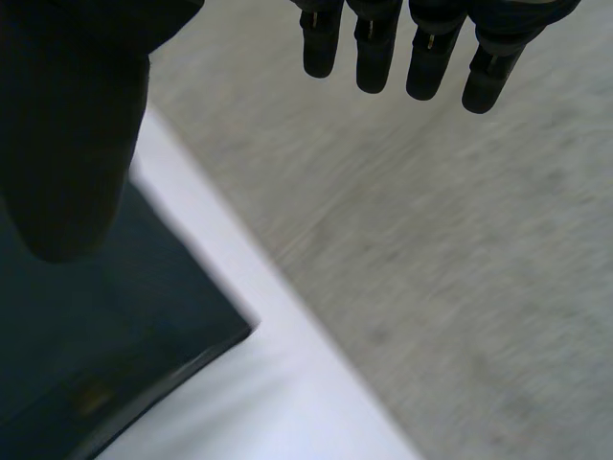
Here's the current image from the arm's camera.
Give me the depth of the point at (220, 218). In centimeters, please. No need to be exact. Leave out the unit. 67
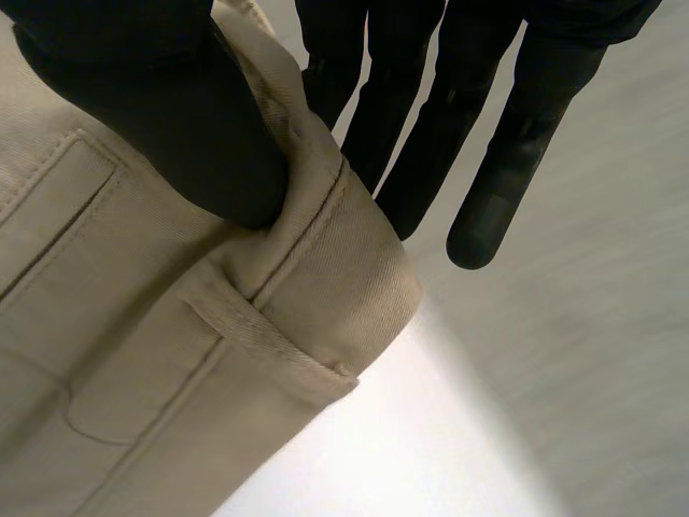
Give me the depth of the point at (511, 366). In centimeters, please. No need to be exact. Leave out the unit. 61
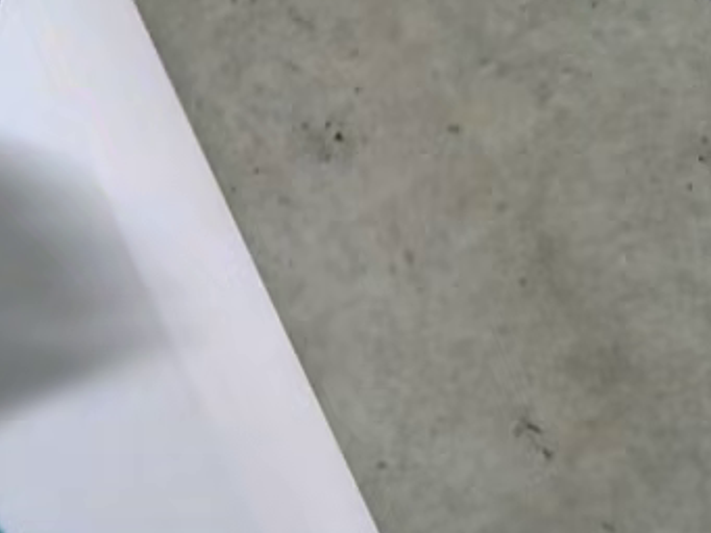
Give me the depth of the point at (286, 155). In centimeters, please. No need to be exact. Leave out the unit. 49
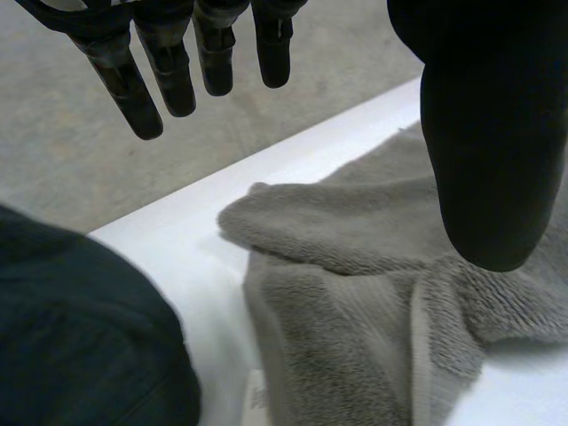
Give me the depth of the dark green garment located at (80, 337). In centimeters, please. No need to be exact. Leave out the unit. 18
